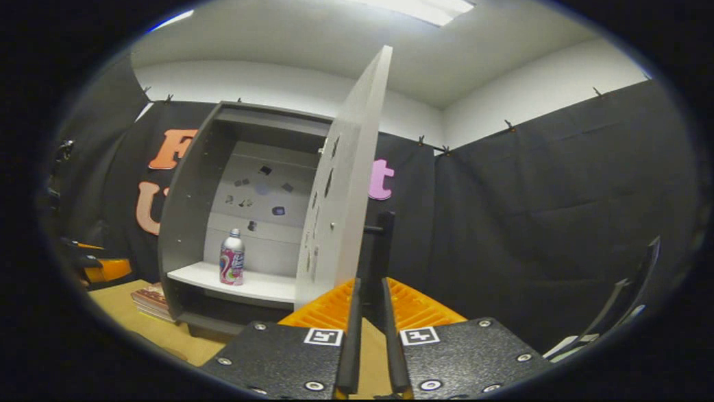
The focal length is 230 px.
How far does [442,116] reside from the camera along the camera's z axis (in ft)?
8.490

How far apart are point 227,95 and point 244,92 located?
19.9 centimetres

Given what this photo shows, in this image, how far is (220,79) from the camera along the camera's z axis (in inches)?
69.58

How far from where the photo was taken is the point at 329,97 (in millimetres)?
2182

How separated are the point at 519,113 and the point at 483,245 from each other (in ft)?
4.930

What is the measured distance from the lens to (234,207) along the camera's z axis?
2.445 feet

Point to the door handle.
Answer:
(378, 256)

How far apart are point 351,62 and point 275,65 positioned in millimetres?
957

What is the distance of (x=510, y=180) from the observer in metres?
0.840

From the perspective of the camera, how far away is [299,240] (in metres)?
0.802

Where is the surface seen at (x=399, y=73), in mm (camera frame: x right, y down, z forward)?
(479, -1702, 2128)

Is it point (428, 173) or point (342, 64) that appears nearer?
point (428, 173)

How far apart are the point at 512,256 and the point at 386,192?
749mm

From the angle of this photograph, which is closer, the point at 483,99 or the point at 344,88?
the point at 483,99

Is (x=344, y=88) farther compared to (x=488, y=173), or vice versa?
(x=344, y=88)

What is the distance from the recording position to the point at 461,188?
1.140 metres

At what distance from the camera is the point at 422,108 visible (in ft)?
8.442

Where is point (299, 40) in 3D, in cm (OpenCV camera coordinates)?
(-67.2, -198.4, 169.9)
